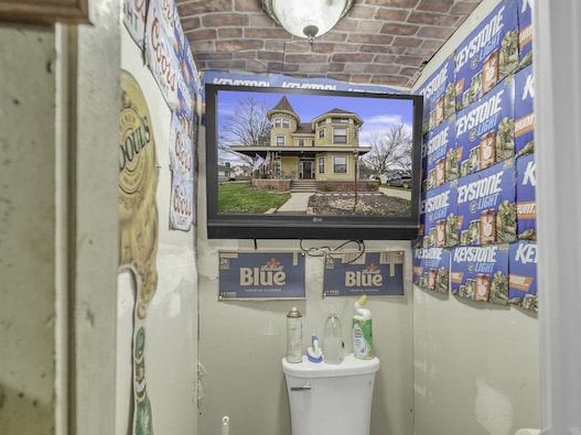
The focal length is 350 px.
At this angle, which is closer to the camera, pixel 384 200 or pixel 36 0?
pixel 36 0

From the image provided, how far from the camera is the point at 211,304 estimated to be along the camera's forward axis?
71.8 inches

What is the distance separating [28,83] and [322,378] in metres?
1.57

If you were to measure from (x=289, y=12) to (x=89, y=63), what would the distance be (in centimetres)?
106

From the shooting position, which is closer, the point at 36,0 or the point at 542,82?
the point at 36,0

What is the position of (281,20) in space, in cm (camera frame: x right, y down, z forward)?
(-3, -74, 134)

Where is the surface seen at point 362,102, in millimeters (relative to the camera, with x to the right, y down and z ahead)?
(348, -551, 1686)

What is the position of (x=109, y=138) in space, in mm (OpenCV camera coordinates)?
(-215, -95, 436)

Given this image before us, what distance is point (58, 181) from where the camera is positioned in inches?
15.4

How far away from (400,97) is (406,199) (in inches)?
19.5

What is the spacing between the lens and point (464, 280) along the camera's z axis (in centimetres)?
132

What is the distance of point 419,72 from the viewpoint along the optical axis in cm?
179

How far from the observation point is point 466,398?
1319 mm

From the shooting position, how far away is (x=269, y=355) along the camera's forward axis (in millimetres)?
1821

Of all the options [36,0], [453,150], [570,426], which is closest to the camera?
[36,0]

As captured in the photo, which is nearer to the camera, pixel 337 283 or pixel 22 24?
pixel 22 24

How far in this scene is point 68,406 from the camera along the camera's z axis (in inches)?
15.5

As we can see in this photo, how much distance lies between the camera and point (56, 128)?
0.39 meters

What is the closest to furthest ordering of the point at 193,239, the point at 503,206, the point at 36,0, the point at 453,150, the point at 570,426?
the point at 36,0, the point at 570,426, the point at 503,206, the point at 453,150, the point at 193,239

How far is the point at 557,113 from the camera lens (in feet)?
1.53

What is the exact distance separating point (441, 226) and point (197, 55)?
1.38m

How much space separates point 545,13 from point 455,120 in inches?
39.3

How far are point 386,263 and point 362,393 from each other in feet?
2.13
